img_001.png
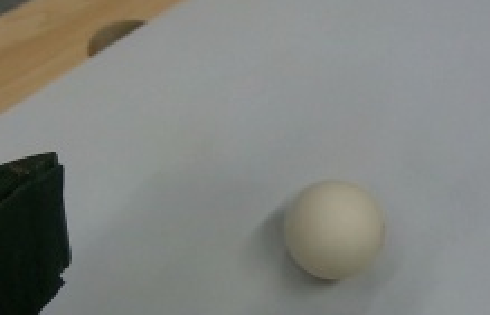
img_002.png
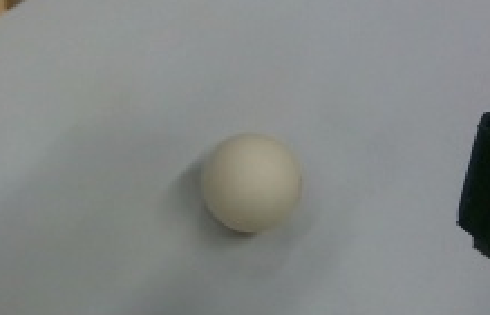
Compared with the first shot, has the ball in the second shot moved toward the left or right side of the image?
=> Left
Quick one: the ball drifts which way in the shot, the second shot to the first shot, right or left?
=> Right
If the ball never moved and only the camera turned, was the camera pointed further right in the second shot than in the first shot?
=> Yes
